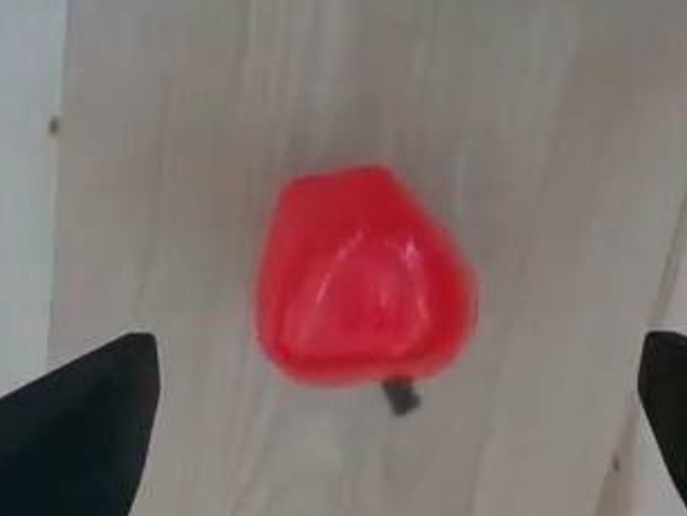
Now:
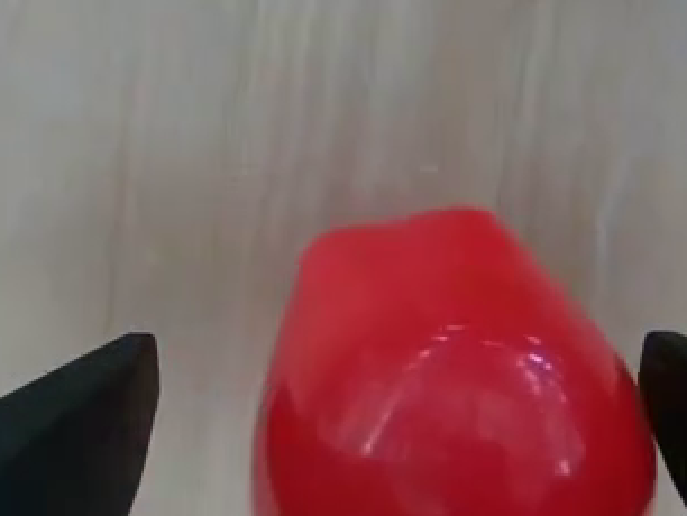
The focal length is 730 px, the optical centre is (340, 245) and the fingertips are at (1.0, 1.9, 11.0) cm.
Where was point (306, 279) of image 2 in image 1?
[280, 209]
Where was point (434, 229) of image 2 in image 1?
[355, 176]
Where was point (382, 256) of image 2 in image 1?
[325, 192]
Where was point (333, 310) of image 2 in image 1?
[299, 221]
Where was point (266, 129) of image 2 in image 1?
[253, 112]
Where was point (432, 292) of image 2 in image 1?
[352, 212]
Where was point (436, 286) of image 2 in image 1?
[354, 208]
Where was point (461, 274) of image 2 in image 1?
[368, 202]
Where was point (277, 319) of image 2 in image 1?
[264, 231]
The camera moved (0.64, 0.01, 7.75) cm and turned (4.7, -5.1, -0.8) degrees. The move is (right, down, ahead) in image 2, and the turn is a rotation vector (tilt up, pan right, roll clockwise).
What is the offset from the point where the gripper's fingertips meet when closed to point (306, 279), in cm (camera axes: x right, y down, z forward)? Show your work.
Same point in image 1: (280, 209)
Lens distortion: small
Without the rotation = (280, 209) rotated by (-4.7, 5.1, 0.8) degrees = (345, 269)
Disparity in x = 345 − 306 = 39 px
Pixels from centre = 345 − 340 = 5 px
Depth = (focal length × move right − pixels from centre × move ahead) / disparity = (730 × 0.64 − 5 × 7.75) / 39 = (467.2 − 38.75) / 39 = 428.45 / 39 = 11.0 cm
Right of the camera = (x − centre x) × depth / focal length = (306 − 340) × 11.0 / 730 = -0.5 cm
Down from the camera = (y − centre y) × depth / focal length = (279 − 245) × 11.0 / 730 = 0.5 cm
Offset = (right, down, depth) − fingertips = (-0.5, 0.5, 11.0) − (1.0, 1.9, 11.0) = (-1.5, -1.4, 0.0) cm
Would the fingertips close on that exact spot? maybe
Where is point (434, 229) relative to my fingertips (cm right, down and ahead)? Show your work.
Same point in image 1: (355, 176)
Lens distortion: small
Without the rotation = (355, 176) rotated by (-4.7, 5.1, 0.8) degrees = (421, 237)
Disparity in x = 421 − 434 = -13 px
Pixels from centre = 421 − 340 = 81 px
Depth = (focal length × move right − pixels from centre × move ahead) / disparity = (730 × 0.64 − 81 × 7.75) / (-13) = (467.2 − 627.75) / (-13) = -160.55 / (-13) = 12.4 cm
Right of the camera = (x − centre x) × depth / focal length = (434 − 340) × 12.4 / 730 = 1.6 cm
Down from the camera = (y − centre y) × depth / focal length = (229 − 245) × 12.4 / 730 = -0.3 cm
Offset = (right, down, depth) − fingertips = (1.6, -0.3, 12.4) − (1.0, 1.9, 11.0) = (0.6, -2.2, 1.4) cm
Would the fingertips close on that exact spot? no
